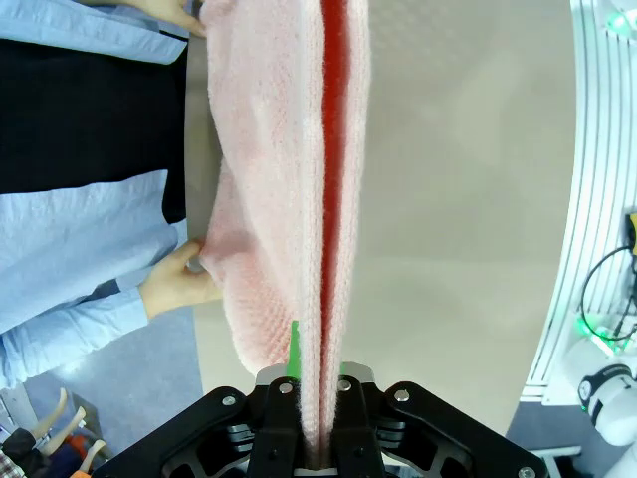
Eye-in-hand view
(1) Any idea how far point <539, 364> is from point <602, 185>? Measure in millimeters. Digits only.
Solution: 403
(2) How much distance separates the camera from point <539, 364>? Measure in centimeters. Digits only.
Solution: 66.0
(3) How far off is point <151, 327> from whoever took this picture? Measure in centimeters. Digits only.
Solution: 175.1
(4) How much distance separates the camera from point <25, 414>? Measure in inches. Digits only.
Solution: 95.3
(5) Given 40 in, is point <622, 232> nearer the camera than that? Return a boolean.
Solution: True
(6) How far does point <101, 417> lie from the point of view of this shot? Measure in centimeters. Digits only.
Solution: 212.5
